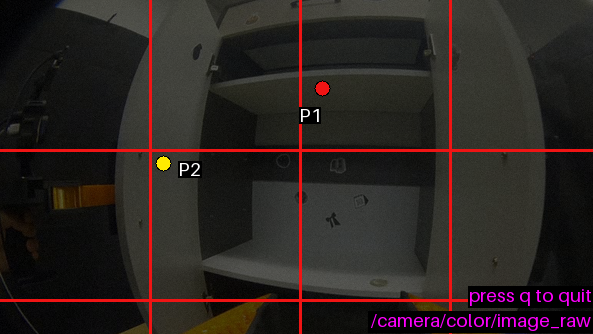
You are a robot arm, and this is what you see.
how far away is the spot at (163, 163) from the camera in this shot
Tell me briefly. The camera is 40.8 centimeters from the spot at (163, 163).
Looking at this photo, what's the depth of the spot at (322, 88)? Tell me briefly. Depth: 51.5 centimeters.
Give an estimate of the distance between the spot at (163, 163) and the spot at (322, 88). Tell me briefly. They're about 36.4 centimeters apart.
